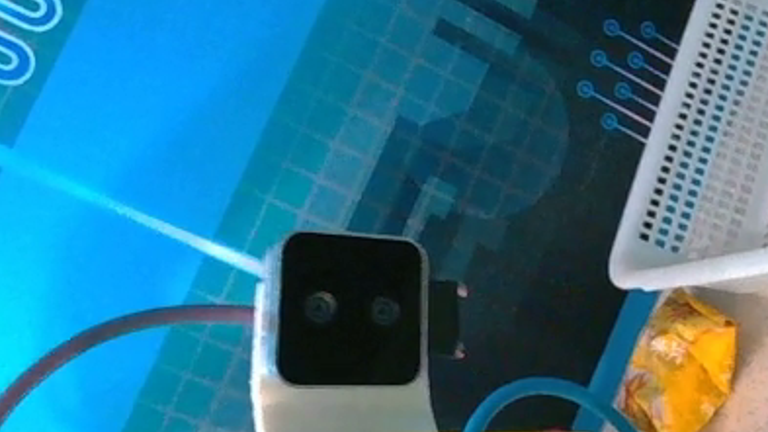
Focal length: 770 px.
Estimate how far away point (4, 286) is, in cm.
67.6
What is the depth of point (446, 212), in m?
0.77
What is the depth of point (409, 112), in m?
0.76
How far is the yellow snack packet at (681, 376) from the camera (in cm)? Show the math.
True size: about 8.1 cm
Edge pixels: (636, 348), (722, 402)
Apparent size = sqrt((722 - 636)^2 + (402 - 348)^2) = 102 px
Distance = focal length * true size / apparent size = 770 * 8.1 / 102 = 61.1 cm
